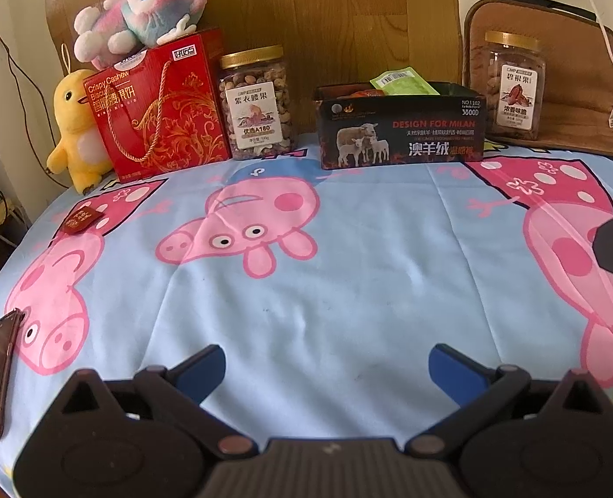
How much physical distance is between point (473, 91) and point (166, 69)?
385 mm

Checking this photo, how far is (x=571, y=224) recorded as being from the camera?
227 millimetres

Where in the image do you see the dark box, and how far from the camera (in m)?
(400, 131), 0.328 m

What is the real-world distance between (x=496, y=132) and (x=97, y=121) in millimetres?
597

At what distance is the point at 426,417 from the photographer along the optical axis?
0.14 meters

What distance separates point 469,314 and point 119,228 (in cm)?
36.5

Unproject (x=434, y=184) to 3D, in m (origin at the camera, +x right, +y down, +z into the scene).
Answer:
(0.127, -0.066, 0.304)

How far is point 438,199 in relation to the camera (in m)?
0.28

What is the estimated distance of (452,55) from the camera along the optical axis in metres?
0.43

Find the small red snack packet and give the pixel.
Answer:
(80, 221)

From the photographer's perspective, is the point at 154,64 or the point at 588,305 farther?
the point at 154,64

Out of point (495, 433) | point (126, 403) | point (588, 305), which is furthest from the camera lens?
point (588, 305)

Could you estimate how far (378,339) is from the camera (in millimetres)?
183

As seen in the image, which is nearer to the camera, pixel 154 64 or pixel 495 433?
pixel 495 433

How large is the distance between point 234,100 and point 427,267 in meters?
0.31

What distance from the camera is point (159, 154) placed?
1.427ft

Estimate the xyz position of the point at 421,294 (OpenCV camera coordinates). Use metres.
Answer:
(0.075, 0.030, 0.202)

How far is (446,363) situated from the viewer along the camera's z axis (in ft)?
0.37

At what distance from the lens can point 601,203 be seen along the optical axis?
0.803ft
